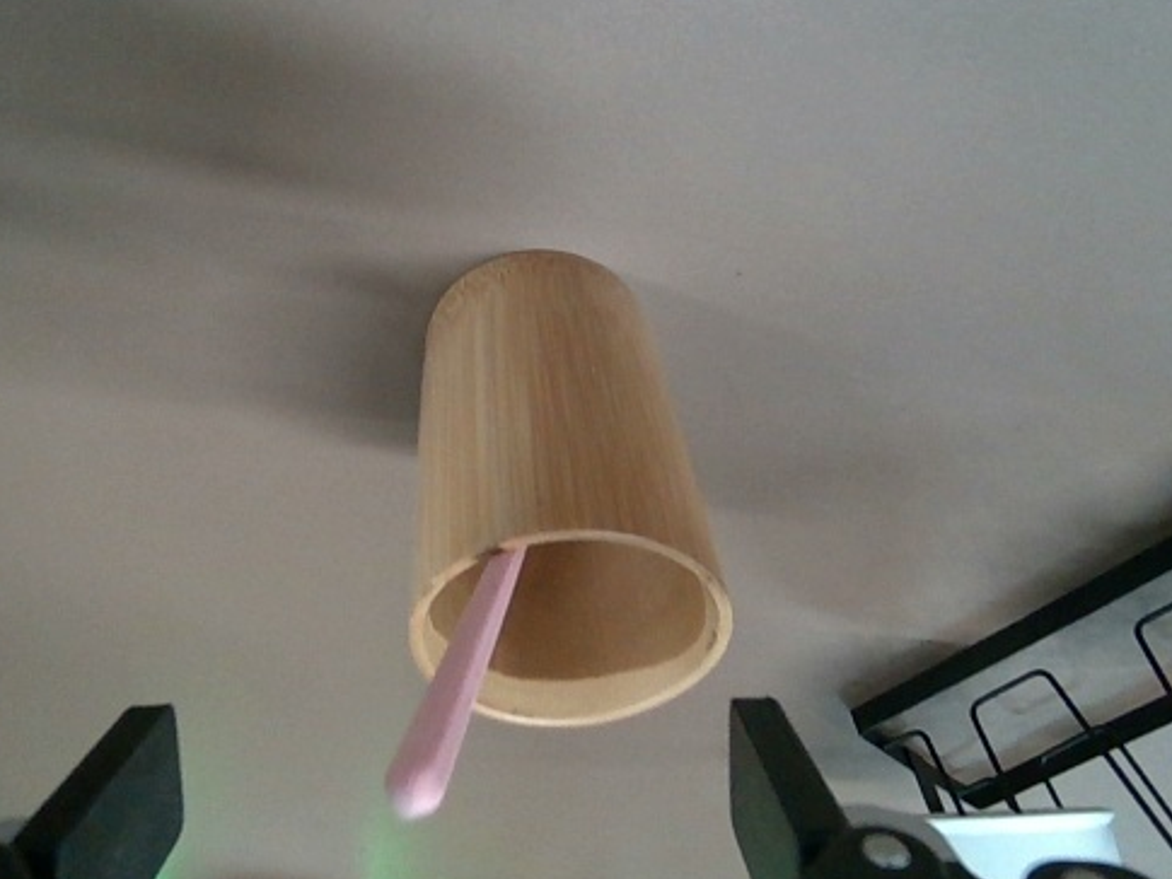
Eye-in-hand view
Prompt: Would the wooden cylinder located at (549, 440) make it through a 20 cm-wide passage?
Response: Yes.

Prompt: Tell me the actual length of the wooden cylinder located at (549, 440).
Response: About 14.2 cm.

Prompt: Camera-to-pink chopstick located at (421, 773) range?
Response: About 13.3 cm.

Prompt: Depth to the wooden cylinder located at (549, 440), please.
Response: About 23.9 cm.

